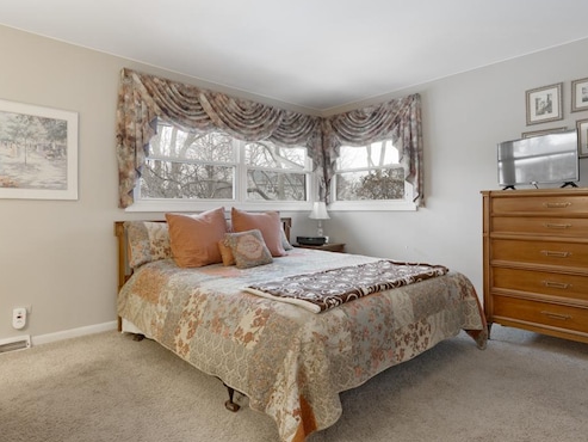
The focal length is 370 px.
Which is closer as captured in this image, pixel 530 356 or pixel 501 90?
pixel 530 356

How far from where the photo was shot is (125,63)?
307cm

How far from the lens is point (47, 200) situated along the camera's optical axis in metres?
2.67

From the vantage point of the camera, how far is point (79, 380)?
212 centimetres

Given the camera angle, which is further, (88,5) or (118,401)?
(88,5)

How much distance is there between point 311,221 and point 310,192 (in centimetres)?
37

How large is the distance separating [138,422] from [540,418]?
1917 millimetres

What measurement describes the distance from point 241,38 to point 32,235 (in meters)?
2.17

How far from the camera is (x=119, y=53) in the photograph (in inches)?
117

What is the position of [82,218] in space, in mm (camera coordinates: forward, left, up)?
(2856, 1708, 25)

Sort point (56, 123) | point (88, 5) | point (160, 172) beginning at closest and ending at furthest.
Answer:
point (88, 5) → point (56, 123) → point (160, 172)

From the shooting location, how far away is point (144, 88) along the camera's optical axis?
10.2ft

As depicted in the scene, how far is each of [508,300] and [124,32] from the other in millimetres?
3514

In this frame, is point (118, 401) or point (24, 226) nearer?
point (118, 401)

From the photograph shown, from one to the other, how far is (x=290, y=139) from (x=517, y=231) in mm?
2492

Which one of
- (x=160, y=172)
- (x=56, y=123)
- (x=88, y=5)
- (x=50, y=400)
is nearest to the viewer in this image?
(x=50, y=400)

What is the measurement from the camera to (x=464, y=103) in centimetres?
366

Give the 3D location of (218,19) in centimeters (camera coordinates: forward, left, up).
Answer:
(251, 53, 140)

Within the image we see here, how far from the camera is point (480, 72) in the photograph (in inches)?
140

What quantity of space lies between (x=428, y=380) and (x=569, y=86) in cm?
262

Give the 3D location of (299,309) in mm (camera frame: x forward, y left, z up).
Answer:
(1692, -23, -403)

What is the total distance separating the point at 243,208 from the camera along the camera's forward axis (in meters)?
4.00

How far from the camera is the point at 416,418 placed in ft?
6.04
